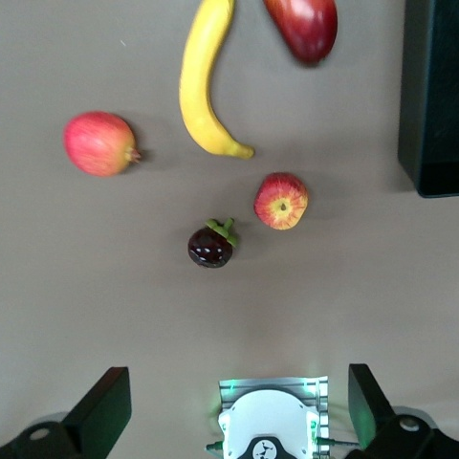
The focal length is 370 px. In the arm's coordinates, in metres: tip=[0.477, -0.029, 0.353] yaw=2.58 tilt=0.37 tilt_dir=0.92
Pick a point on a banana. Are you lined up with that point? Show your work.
Banana: at (214, 14)
Going straight down, the gripper lands at: (265, 158)
Error right in the image ≈ -0.049 m
Error up in the image ≈ 0.165 m
Image right, in the arm's axes = (cos(yaw), sin(yaw)) = (cos(2.58), sin(2.58)) = (-0.846, 0.533)
Image up, in the arm's axes = (-sin(yaw), cos(yaw)) = (-0.533, -0.846)
Move = error right × image right + error up × image up = -0.049 × (-0.846, 0.533) + 0.165 × (-0.533, -0.846) = (-0.046, -0.166) m
New position = tip + move = (0.477, -0.029) + (-0.046, -0.166) = (0.431, -0.195) m
Distance to move = √((-0.046)² + (-0.166)²) = 0.172 m
Lined up (within 0.02 m)? 0.172 ≥ 0.02, so no
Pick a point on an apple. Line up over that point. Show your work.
Apple: at (282, 198)
Going straight down, the gripper lands at: (265, 158)
Error right in the image ≈ 0.022 m
Error up in the image ≈ -0.032 m
Image right, in the arm's axes = (cos(yaw), sin(yaw)) = (cos(2.58), sin(2.58)) = (-0.846, 0.533)
Image up, in the arm's axes = (-sin(yaw), cos(yaw)) = (-0.533, -0.846)
Move = error right × image right + error up × image up = 0.022 × (-0.846, 0.533) + (-0.032) × (-0.533, -0.846) = (-0.002, 0.039) m
New position = tip + move = (0.477, -0.029) + (-0.002, 0.039) = (0.475, 0.010) m
Distance to move = √((-0.002)² + 0.039²) = 0.039 m
Already lined up (within 0.02 m)? 0.039 ≥ 0.02, so no
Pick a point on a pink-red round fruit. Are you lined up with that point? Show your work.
Pink-red round fruit: at (99, 139)
Going straight down, the gripper lands at: (265, 158)
Error right in the image ≈ -0.184 m
Error up in the image ≈ 0.044 m
Image right, in the arm's axes = (cos(yaw), sin(yaw)) = (cos(2.58), sin(2.58)) = (-0.846, 0.533)
Image up, in the arm's axes = (-sin(yaw), cos(yaw)) = (-0.533, -0.846)
Move = error right × image right + error up × image up = -0.184 × (-0.846, 0.533) + 0.044 × (-0.533, -0.846) = (0.132, -0.135) m
New position = tip + move = (0.477, -0.029) + (0.132, -0.135) = (0.609, -0.164) m
Distance to move = √(0.132² + (-0.135)²) = 0.189 m
Lined up (within 0.02 m)? 0.189 ≥ 0.02, so no
